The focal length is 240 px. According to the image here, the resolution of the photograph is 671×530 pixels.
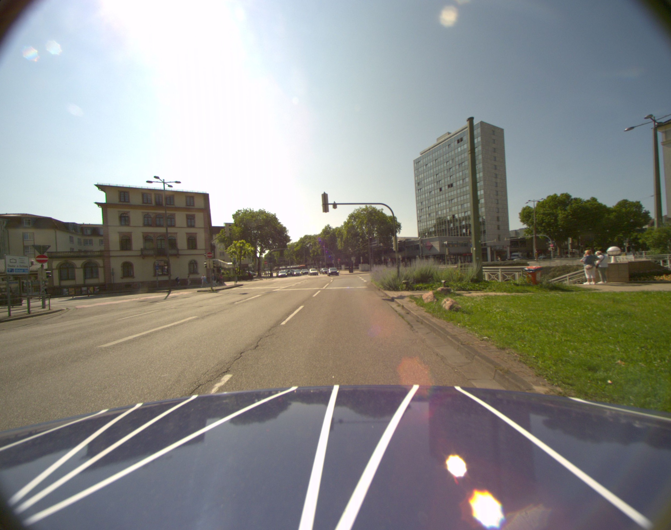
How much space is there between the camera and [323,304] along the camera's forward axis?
10308 millimetres

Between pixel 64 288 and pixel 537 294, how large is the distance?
174ft

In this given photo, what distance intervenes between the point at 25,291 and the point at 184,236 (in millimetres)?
23290

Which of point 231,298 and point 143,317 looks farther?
point 231,298

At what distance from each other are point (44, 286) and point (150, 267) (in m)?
15.2

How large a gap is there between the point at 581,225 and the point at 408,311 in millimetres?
96307

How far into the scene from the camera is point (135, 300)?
18884 mm

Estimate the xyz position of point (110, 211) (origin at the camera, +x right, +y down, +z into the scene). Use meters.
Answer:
(-34.10, -8.40, 35.50)

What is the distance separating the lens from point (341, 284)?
20.3 metres

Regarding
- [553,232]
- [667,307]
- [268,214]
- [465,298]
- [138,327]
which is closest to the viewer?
[667,307]

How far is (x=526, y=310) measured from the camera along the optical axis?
240 inches

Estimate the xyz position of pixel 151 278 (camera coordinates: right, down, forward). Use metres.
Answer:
(-29.51, 1.67, 37.41)

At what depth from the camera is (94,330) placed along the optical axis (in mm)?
7815

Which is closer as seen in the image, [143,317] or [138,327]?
[138,327]

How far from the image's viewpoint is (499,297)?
9.13m

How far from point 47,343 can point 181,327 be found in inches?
129

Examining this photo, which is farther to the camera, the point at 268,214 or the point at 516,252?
the point at 516,252

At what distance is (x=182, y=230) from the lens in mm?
39562

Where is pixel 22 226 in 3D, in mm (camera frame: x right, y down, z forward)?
(-66920, -8775, 50126)

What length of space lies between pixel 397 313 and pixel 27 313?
71.8 feet

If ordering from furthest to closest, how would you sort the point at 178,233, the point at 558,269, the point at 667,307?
1. the point at 178,233
2. the point at 558,269
3. the point at 667,307

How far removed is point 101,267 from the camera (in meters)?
35.4

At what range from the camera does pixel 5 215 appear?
5239cm
